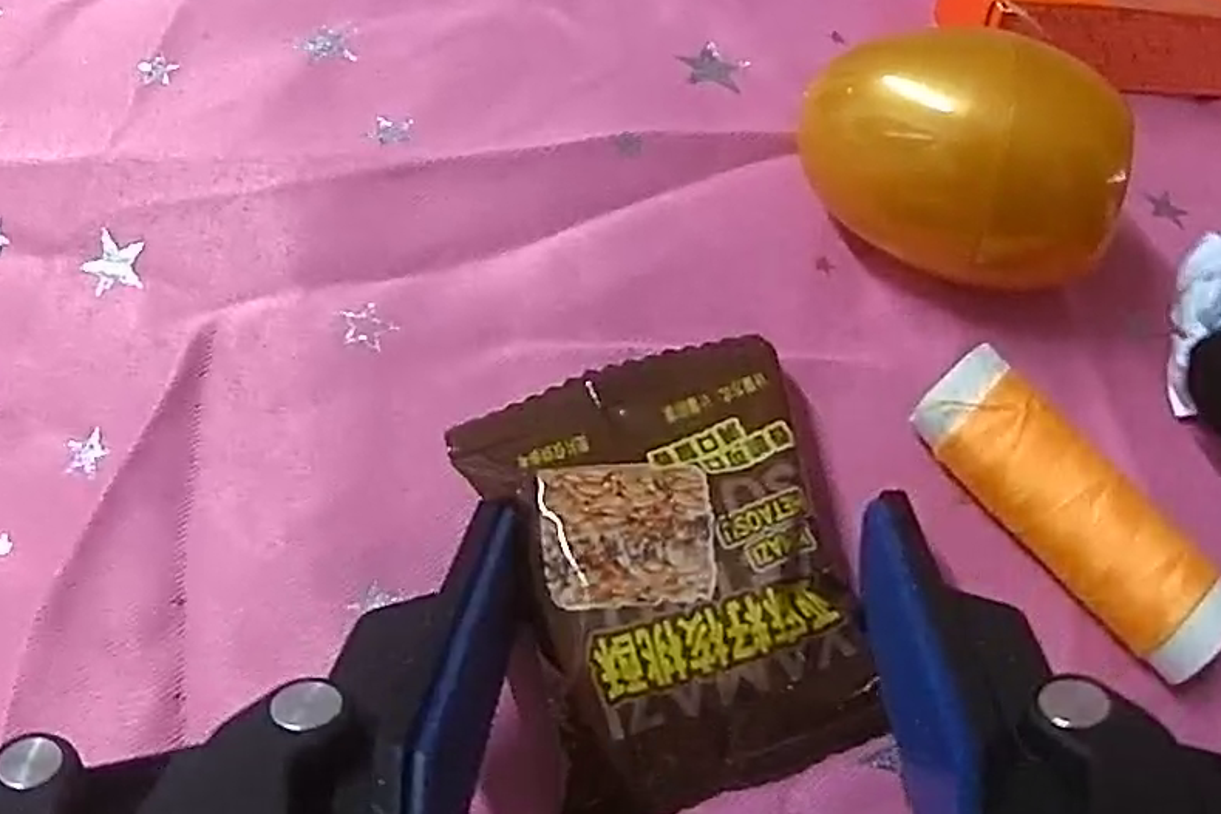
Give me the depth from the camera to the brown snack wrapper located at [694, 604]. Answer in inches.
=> 4.4
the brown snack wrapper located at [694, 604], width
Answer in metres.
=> 0.038
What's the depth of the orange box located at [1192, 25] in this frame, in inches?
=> 6.9
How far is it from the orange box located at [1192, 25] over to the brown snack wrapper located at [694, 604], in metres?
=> 0.157
